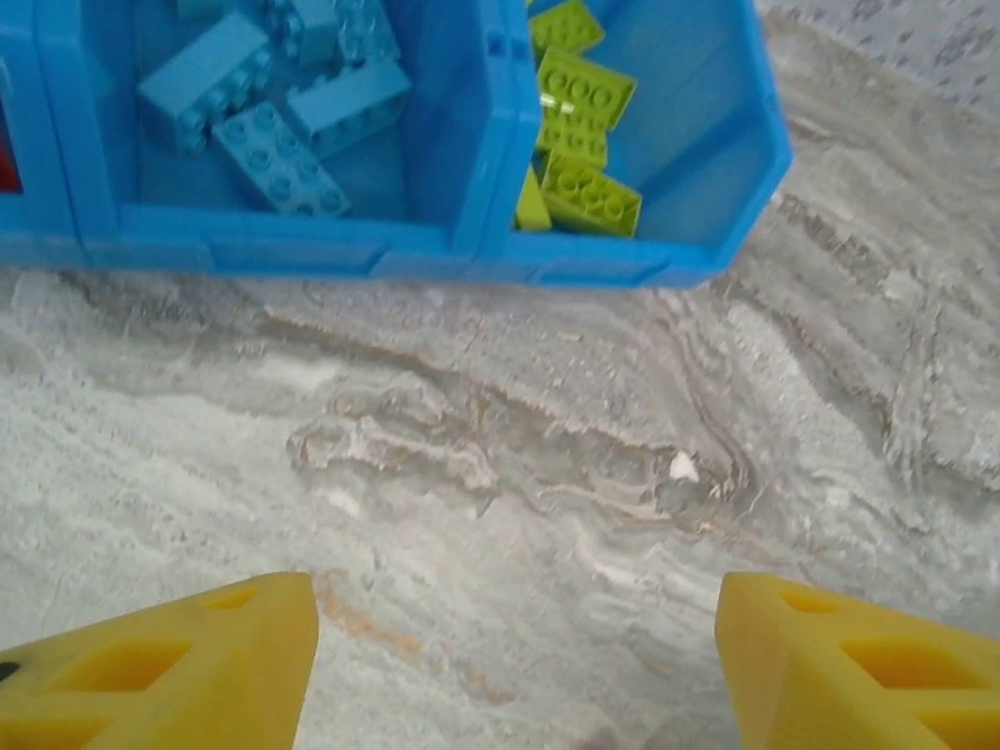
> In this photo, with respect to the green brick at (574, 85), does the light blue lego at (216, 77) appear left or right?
left
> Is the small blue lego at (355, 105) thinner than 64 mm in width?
yes
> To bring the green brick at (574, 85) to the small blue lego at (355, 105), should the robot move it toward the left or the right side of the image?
left
